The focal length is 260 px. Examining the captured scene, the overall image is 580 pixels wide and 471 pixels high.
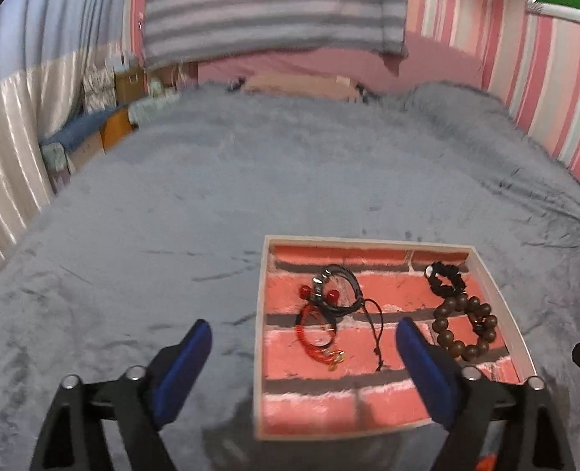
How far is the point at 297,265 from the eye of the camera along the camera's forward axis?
1.143 ft

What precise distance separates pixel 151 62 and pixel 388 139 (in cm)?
170.0

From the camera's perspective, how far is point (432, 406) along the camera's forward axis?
66 mm

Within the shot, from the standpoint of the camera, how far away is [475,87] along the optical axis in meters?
1.218

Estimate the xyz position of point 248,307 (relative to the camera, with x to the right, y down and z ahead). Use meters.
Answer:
(-0.049, 0.084, 0.293)

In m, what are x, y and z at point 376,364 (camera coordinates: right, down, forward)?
(0.091, 0.137, 0.242)

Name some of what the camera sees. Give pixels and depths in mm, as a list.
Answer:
- shallow white-rimmed tray (484, 266): 321 mm

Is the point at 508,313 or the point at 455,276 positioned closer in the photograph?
the point at 508,313

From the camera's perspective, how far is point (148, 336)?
0.817 ft

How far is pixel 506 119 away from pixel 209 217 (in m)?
1.634

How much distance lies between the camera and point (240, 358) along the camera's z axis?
24.3 cm

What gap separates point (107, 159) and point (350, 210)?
0.700 meters

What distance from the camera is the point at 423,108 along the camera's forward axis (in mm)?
1154

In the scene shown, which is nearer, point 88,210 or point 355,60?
point 88,210

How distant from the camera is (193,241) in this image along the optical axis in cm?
37.4

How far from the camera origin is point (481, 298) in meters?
0.308

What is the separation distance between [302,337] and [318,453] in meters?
0.126

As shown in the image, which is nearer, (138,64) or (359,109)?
(359,109)
